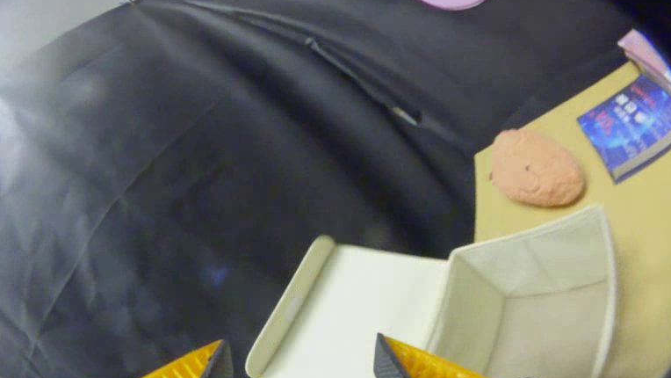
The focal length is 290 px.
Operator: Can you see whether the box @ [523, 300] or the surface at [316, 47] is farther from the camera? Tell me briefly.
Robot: The surface at [316, 47] is more distant.
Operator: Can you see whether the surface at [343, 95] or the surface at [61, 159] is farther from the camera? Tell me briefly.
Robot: The surface at [343, 95] is more distant.
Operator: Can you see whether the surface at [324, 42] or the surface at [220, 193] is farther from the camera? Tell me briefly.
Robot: The surface at [324, 42] is more distant.
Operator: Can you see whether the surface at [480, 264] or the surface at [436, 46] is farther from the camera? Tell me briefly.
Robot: The surface at [436, 46] is more distant.
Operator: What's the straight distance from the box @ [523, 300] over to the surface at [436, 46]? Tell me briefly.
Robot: Roughly 0.661 m.
